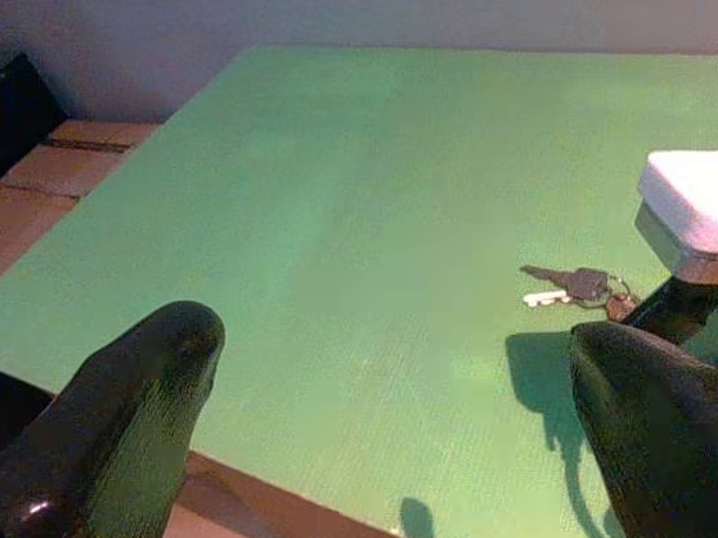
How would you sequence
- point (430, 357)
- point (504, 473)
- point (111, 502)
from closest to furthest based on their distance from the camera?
point (111, 502)
point (504, 473)
point (430, 357)

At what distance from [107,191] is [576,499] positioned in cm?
42.0

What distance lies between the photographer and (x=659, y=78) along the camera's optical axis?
0.467 meters

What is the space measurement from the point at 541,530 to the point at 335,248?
211 mm

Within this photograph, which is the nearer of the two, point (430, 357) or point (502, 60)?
point (430, 357)

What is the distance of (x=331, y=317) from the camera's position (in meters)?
0.336

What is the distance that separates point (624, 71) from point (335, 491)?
0.419 m

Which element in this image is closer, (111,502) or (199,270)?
(111,502)

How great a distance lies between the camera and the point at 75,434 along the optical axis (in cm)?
6.1

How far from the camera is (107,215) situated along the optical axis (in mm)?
448

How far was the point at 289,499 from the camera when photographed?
0.279 metres

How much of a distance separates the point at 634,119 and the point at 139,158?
41.3 cm

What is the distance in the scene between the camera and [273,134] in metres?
0.490

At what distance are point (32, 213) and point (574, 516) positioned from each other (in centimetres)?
64.1

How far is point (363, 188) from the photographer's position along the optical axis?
1.372 feet

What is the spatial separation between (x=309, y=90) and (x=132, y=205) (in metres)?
0.197

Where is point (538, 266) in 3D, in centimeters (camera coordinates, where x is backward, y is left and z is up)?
(-34.1, -10.8, 0.1)

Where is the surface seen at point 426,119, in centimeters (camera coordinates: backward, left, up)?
(-47.0, -5.5, 12.3)

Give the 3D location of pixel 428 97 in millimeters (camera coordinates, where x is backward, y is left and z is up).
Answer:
(-493, -59, 148)

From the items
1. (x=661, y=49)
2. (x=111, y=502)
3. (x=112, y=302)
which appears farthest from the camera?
(x=661, y=49)

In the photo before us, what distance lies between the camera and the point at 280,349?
32.6 cm

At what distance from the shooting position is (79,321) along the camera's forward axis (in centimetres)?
36.9

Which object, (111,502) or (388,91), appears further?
(388,91)
